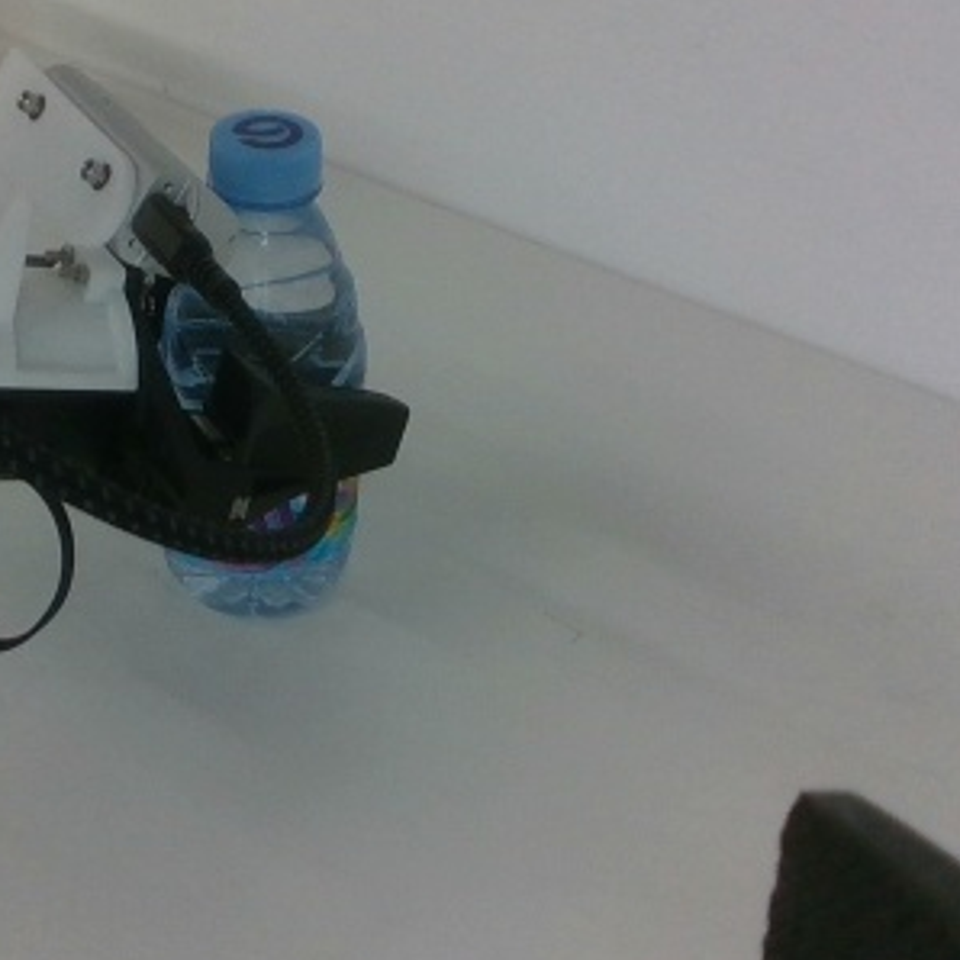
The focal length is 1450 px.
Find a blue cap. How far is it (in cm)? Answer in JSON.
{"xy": [262, 140], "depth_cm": 40.2}
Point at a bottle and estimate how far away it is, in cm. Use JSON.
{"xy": [278, 256], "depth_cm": 41.1}
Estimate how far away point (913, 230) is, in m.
0.583
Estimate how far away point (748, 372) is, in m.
0.616
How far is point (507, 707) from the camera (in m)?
0.473
